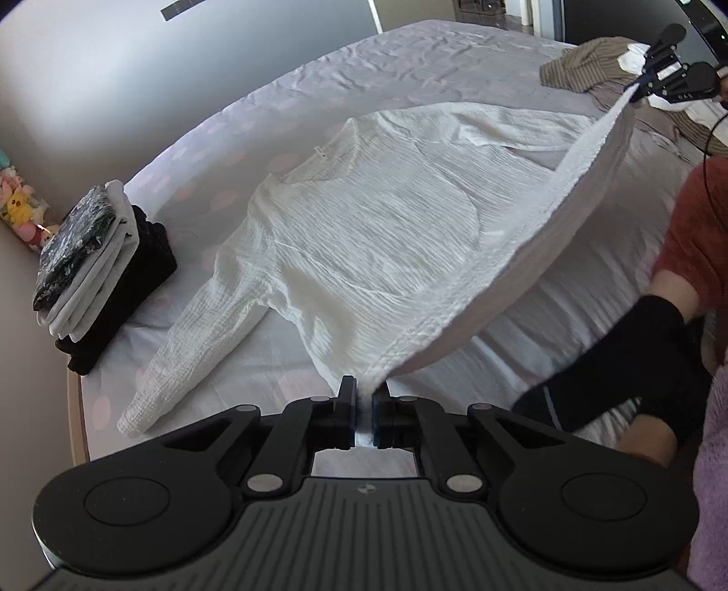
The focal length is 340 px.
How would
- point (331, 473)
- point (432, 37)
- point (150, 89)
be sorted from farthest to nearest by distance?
point (150, 89), point (432, 37), point (331, 473)

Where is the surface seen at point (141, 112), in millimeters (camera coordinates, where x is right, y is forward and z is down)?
(-1274, 1381, -1091)

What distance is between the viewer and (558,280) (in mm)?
395

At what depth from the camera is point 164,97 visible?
1.406 metres

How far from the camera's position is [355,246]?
0.498 meters

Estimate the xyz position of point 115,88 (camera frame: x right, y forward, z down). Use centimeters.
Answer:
(-138.3, 118.8, -119.3)

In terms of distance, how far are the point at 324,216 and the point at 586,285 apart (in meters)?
0.419

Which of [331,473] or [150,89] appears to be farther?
[150,89]

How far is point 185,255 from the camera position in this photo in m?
0.614

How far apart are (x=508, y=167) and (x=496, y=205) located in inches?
4.02

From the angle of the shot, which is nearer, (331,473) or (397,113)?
(331,473)

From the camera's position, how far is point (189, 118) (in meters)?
1.575

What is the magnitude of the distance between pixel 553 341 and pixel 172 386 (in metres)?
0.521

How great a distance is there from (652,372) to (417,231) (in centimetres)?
37.2

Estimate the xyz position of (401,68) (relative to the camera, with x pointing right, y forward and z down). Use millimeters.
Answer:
(109, 849, -720)

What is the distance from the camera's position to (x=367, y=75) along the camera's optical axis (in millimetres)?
876

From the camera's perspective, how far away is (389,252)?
474 millimetres

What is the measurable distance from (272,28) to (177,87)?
0.653 m

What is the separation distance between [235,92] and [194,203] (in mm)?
1412

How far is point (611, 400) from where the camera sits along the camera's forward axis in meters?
0.289

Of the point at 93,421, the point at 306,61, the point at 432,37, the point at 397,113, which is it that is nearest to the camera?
the point at 93,421

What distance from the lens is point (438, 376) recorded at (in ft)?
1.218

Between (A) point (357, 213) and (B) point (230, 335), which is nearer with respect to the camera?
(B) point (230, 335)
